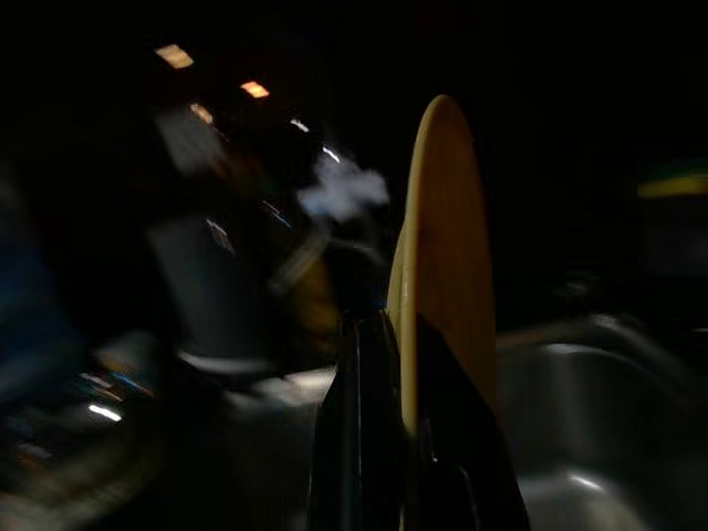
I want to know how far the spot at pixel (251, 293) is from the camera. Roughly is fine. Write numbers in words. Sixty-three centimetres.
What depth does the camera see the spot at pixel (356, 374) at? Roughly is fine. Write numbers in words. Eight centimetres.
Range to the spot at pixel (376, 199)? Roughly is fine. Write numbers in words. Forty-two centimetres.
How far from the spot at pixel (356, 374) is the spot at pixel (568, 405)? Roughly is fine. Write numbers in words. Fifty-three centimetres.
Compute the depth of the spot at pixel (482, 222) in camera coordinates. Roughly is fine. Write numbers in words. Eighteen centimetres.
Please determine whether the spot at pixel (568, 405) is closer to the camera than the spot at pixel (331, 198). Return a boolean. False
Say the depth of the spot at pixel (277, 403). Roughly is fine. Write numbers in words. Sixty-one centimetres.
